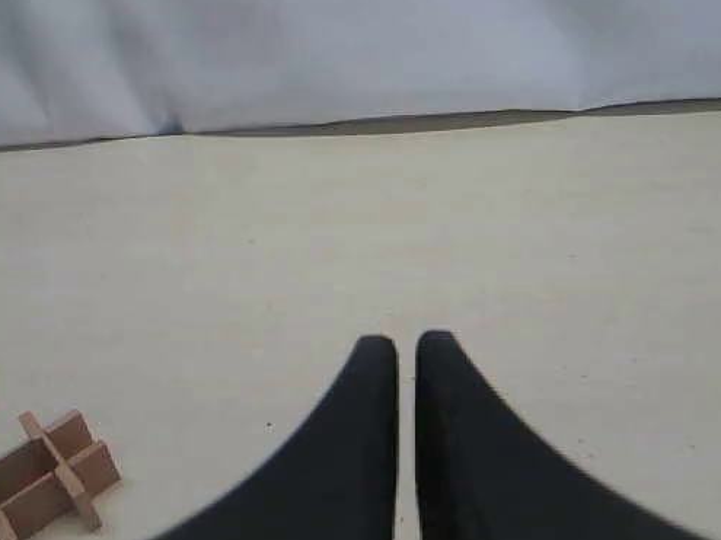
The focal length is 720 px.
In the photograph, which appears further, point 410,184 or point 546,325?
point 410,184

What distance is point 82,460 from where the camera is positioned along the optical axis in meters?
0.362

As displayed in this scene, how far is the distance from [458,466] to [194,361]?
384 millimetres

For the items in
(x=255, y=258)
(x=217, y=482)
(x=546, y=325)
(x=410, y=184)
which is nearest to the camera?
(x=217, y=482)

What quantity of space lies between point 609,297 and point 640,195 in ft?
0.438

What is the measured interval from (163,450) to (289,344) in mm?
95

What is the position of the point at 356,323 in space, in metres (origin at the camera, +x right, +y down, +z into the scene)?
(-0.003, 0.034, 0.452)

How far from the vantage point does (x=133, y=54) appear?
2.299 ft

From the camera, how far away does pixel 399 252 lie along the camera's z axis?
514 millimetres

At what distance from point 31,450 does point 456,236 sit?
299 mm

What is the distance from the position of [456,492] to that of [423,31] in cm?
61.4

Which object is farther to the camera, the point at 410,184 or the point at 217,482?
the point at 410,184

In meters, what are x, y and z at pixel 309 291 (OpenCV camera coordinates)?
(-0.034, 0.015, 0.488)

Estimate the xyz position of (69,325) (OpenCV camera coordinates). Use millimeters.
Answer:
(-194, 36, 490)

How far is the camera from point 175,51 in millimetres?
687

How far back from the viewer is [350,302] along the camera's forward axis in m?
0.473

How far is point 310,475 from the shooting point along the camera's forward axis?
0.247ft

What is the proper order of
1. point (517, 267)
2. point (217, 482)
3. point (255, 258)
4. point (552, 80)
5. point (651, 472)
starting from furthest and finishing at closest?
point (552, 80) → point (255, 258) → point (517, 267) → point (217, 482) → point (651, 472)

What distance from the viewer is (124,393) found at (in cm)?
42.7

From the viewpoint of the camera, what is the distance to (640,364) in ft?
1.289

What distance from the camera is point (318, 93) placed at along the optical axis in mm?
685

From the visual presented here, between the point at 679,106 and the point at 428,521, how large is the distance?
654mm
